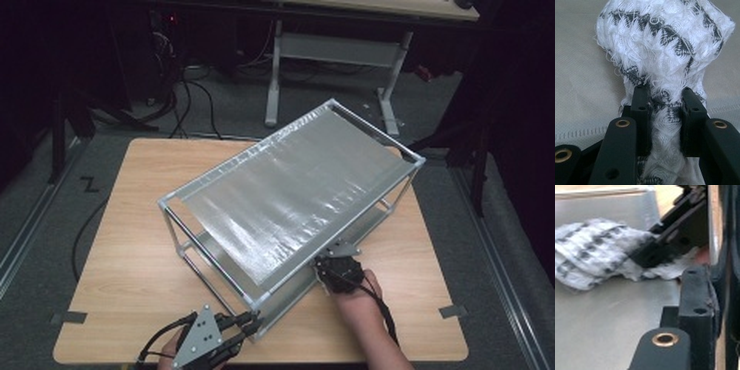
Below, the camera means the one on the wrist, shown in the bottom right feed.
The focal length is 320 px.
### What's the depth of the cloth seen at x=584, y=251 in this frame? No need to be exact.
about 319 millimetres

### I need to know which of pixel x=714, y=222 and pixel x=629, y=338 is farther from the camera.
pixel x=629, y=338

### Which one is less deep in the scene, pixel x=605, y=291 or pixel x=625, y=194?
pixel x=605, y=291

